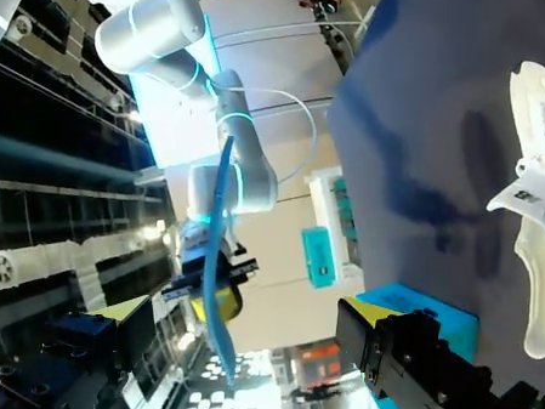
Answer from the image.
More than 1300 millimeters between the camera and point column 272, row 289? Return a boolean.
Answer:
True
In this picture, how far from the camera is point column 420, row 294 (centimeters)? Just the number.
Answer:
52.5
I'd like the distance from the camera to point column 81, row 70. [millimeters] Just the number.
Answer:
4224
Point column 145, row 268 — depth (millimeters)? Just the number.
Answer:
6412
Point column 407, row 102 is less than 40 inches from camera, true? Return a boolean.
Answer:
True
